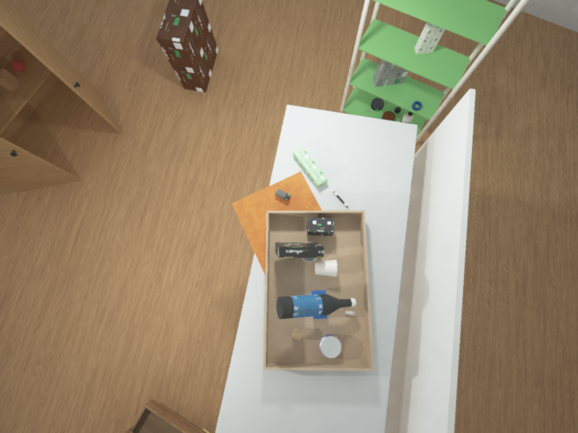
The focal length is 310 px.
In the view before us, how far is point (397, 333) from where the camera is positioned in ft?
4.837

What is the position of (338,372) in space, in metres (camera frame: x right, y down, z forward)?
(0.190, 0.597, 1.199)

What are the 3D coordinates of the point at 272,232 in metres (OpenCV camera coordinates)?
(-0.069, 0.066, 1.332)

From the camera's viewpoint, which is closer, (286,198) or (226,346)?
(286,198)

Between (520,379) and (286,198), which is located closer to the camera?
(286,198)

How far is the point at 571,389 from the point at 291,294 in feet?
5.589

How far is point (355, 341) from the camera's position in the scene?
4.002ft

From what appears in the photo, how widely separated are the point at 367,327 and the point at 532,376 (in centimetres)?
125.3

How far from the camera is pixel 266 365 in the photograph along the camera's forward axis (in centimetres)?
115.7

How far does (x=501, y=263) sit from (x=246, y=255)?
153.0cm

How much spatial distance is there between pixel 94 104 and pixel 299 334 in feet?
5.869

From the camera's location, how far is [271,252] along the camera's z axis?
4.302 ft

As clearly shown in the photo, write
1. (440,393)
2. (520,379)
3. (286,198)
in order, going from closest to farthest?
(440,393) → (286,198) → (520,379)

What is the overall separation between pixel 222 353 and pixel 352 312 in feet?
3.073

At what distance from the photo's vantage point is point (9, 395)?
5.820 ft

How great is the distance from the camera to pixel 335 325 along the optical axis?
123.6 cm

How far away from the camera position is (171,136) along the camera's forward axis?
2.133 metres

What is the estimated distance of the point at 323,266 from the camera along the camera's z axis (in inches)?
48.47

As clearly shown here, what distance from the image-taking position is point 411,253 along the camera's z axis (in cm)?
148.5

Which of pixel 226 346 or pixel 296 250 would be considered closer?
pixel 296 250

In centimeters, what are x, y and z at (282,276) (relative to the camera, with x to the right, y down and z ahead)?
(-2.8, 24.5, 128.8)

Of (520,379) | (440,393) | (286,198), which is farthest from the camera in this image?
(520,379)

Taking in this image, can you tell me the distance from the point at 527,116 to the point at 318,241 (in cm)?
183.5
